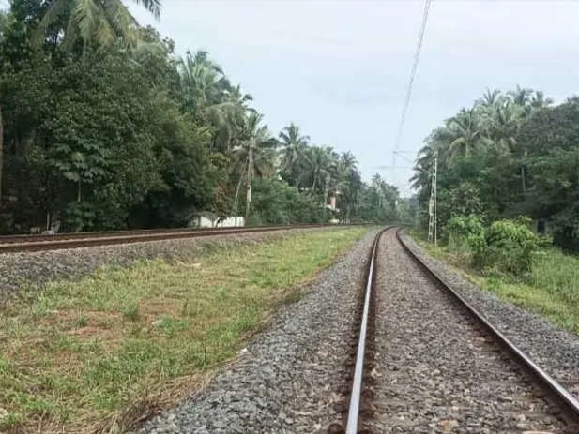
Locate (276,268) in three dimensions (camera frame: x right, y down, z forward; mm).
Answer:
(-388, 1502, 16873)

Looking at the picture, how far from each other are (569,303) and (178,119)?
868 inches

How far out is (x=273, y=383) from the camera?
18.0 ft

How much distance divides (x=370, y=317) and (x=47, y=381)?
5.06m

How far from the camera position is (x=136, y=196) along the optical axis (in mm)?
25355

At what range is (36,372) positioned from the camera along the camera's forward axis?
5.63 meters

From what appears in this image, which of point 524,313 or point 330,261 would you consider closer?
point 524,313

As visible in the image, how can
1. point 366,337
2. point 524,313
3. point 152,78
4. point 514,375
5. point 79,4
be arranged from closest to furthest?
point 514,375
point 366,337
point 524,313
point 79,4
point 152,78

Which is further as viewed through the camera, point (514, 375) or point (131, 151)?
point (131, 151)

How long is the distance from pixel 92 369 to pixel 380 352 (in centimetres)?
327

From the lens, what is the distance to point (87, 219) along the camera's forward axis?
78.2 feet

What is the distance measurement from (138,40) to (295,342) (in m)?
25.8

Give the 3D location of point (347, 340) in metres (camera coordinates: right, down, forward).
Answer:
(0.74, 1.58, 7.45)

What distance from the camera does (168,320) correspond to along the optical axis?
853cm

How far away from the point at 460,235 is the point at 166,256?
76.8ft

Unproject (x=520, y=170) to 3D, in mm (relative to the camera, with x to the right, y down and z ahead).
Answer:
(17052, -3471, 43638)

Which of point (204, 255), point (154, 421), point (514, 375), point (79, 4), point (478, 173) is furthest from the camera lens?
point (478, 173)

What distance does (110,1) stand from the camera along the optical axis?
25.3 metres

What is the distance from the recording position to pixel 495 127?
55748 millimetres

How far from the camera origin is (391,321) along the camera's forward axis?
885cm

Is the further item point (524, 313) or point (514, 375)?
point (524, 313)

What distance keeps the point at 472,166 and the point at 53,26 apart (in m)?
36.4

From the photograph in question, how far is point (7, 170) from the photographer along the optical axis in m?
25.6
